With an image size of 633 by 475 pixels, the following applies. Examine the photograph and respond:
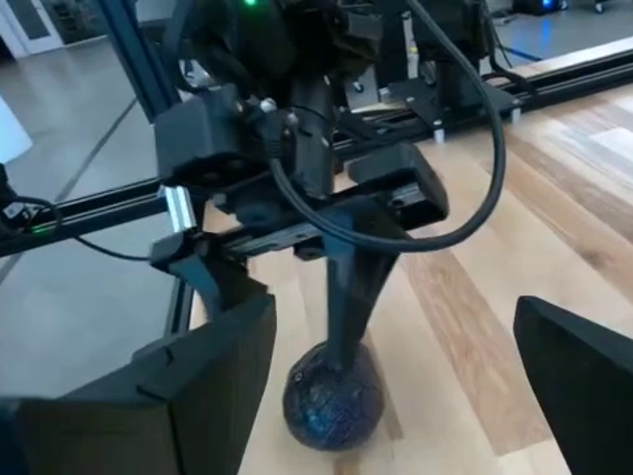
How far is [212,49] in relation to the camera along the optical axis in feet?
0.750

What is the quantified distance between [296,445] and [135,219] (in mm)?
389

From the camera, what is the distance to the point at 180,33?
217 mm

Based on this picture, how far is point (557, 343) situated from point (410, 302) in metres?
0.243

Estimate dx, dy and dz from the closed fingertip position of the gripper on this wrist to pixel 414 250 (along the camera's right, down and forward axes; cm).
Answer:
(2.5, -1.3, 8.7)

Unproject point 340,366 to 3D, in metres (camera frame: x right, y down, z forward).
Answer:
(0.012, 0.059, 0.196)

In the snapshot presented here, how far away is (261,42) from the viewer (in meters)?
0.239

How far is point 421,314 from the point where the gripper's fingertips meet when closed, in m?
0.214

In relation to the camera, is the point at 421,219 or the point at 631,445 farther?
the point at 421,219

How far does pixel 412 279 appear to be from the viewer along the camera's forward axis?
1.127 feet

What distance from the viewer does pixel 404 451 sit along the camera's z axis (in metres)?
0.233

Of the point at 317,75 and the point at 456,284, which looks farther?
the point at 456,284

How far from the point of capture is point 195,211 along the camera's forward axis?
52.9 centimetres

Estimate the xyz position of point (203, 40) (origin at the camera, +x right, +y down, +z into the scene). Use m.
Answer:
(-0.057, -0.101, 0.225)

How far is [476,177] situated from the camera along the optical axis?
44.4 centimetres

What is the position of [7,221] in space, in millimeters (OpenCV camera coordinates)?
(-365, -20, 541)

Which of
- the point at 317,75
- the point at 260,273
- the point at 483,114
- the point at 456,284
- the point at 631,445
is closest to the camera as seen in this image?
the point at 631,445

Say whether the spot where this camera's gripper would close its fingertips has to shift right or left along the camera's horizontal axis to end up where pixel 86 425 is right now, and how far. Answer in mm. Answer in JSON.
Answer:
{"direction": "left", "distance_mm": 44}

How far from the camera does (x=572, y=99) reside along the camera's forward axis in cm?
54.3

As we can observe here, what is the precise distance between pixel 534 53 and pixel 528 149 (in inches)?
123.33

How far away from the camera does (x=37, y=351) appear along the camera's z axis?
1665 mm

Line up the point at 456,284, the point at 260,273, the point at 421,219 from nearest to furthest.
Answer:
1. the point at 421,219
2. the point at 456,284
3. the point at 260,273

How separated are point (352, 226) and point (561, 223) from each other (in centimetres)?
24.2

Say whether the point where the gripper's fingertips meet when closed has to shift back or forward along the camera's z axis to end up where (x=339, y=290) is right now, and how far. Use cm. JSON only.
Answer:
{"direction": "forward", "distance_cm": 9.4}

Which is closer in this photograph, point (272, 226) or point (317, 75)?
point (272, 226)

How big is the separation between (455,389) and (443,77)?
1.371 ft

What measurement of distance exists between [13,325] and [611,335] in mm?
2218
